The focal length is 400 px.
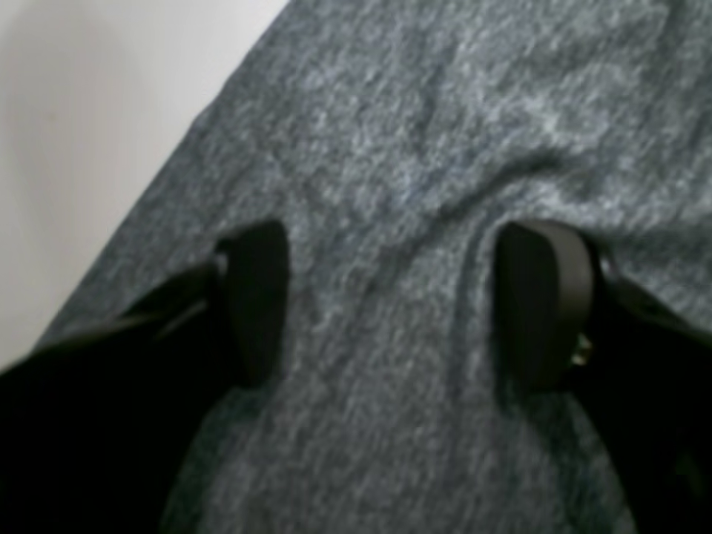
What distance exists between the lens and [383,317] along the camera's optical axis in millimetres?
109

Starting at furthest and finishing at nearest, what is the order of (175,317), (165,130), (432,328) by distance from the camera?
(165,130)
(432,328)
(175,317)

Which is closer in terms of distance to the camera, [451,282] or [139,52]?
[451,282]

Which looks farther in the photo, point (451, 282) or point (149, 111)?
point (149, 111)

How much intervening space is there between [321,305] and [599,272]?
2.67 inches

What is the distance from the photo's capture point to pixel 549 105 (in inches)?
4.77

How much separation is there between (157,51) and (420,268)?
128 millimetres

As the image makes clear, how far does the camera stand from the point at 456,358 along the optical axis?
0.103 meters

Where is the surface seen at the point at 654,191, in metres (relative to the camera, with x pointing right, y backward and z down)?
(0.087, -0.108, -0.022)

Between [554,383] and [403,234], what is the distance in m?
0.053

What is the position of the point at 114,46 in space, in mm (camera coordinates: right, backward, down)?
(-89, -161, -82)

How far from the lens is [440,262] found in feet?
0.358

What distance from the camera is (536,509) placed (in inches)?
3.83

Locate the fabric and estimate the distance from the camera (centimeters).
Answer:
(510, 111), 12.3 centimeters

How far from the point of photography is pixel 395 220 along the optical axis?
115 millimetres

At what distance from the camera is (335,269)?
0.112 m

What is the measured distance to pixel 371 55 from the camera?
0.138m

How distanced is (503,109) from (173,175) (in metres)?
0.111
